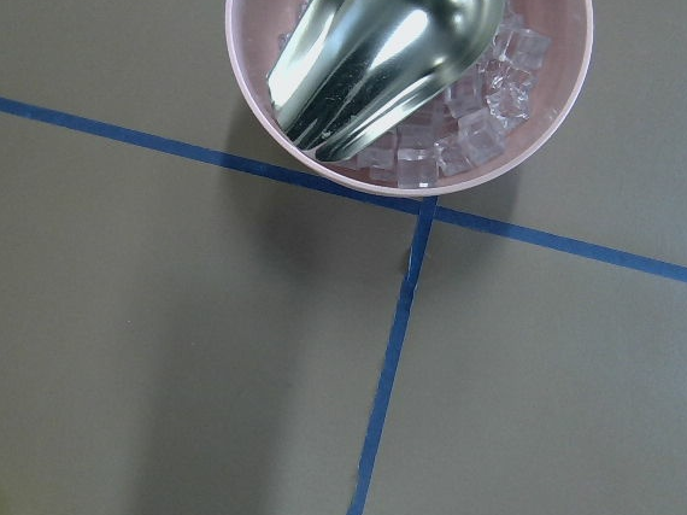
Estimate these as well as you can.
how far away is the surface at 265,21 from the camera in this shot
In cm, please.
34.4 centimetres.
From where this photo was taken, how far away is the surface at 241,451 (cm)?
37.2 centimetres.
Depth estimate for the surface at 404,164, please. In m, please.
0.344 metres.
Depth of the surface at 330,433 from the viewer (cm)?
37.5 centimetres.
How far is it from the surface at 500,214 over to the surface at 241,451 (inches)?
9.5 inches.
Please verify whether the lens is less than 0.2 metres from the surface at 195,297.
No.
